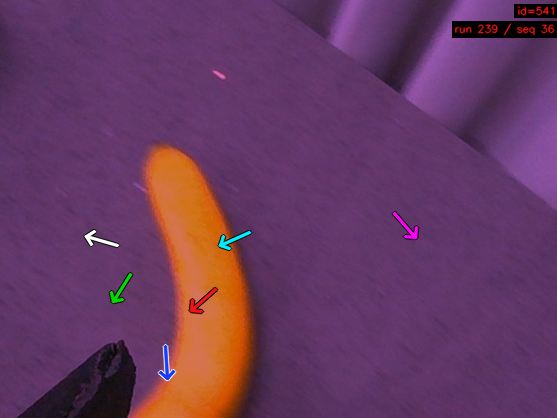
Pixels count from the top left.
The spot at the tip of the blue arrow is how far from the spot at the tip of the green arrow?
6.4 centimetres
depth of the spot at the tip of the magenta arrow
36.9 centimetres
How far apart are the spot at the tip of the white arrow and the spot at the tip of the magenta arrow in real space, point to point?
20.0 centimetres
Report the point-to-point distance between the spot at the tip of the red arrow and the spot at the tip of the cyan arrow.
3.8 centimetres
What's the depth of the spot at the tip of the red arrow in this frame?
27.0 centimetres
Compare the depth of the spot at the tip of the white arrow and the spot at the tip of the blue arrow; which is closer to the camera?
the spot at the tip of the blue arrow
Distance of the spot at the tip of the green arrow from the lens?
30.0 centimetres
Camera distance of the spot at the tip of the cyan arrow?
29.2 centimetres
